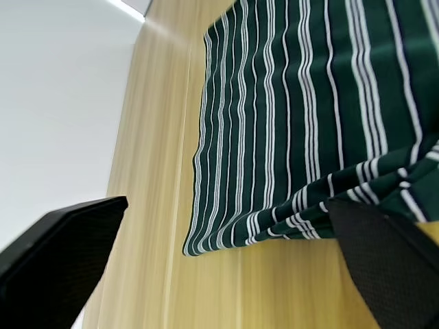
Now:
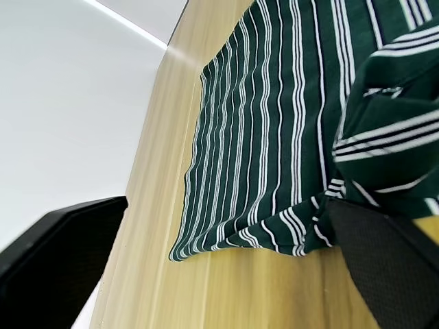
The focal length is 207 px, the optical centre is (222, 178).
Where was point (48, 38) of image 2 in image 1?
[4, 9]
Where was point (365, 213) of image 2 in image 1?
on the gripper
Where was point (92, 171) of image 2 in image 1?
[68, 166]
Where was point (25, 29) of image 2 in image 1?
out of view
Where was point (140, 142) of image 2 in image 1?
[120, 130]
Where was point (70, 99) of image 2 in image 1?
[33, 82]
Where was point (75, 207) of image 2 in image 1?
on the gripper
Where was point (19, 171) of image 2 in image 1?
out of view
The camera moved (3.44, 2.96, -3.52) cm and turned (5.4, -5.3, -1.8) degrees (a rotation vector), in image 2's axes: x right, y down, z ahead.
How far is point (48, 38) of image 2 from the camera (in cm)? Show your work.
Same point in image 1: (4, 9)
Lens distortion: too large to triangulate
Estimated depth ≈ 61.0 cm
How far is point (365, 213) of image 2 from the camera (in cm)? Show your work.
Same point in image 1: it moves with the camera, so can't triangulate
Estimated depth ≈ 6.4 cm
